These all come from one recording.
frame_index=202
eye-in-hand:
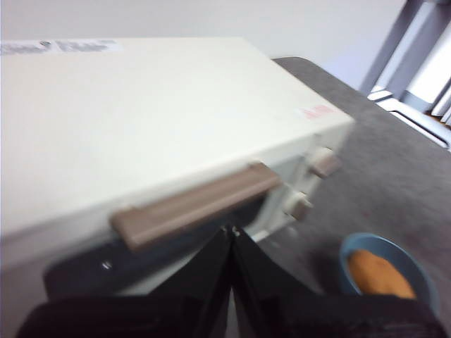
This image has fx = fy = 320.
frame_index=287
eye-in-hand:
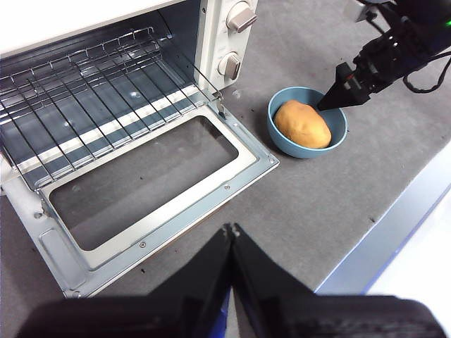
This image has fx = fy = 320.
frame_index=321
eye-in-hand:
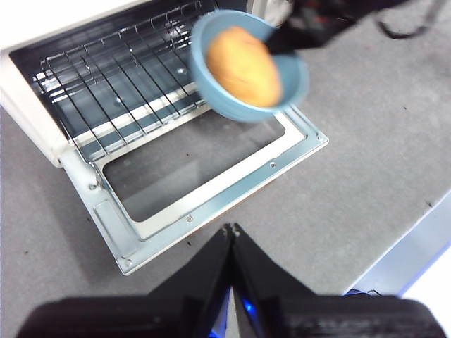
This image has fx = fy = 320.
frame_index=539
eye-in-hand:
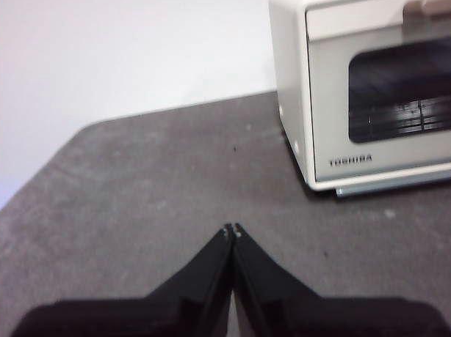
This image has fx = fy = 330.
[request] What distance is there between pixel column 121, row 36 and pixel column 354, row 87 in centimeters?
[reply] It's about 57.0 centimeters.
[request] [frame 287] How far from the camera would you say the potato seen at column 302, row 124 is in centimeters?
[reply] Close to 46.1 centimeters.
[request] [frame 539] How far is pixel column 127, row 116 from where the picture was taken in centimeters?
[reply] Depth: 78.8 centimeters.
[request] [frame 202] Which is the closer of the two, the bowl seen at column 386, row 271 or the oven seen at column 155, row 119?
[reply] The oven, it seems.
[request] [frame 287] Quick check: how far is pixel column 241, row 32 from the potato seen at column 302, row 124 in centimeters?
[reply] Best guess: 15.1 centimeters.
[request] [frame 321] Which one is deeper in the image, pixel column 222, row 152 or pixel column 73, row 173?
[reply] The farther one is pixel column 222, row 152.
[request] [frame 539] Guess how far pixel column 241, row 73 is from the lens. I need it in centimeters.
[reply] The depth is 75.0 centimeters.
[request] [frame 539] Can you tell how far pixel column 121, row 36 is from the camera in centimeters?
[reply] Close to 70.6 centimeters.
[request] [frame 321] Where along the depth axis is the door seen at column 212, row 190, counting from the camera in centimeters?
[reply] I'd estimate 37.3 centimeters.
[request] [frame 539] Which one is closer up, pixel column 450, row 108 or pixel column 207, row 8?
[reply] That's pixel column 450, row 108.
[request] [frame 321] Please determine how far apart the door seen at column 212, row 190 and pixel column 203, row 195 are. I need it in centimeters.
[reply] About 1.2 centimeters apart.
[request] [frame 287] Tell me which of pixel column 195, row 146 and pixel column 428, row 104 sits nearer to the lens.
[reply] Pixel column 195, row 146 is closer.
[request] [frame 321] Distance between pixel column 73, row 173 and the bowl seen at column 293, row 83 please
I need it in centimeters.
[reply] It's about 27.0 centimeters.
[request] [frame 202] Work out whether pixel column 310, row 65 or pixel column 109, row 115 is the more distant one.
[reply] Pixel column 310, row 65, by depth.
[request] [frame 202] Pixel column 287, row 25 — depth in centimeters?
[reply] I'd say 96.2 centimeters.
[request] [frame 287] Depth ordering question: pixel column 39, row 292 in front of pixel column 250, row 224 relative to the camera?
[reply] yes
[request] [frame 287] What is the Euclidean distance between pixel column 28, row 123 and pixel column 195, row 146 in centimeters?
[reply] I get 22.4 centimeters.
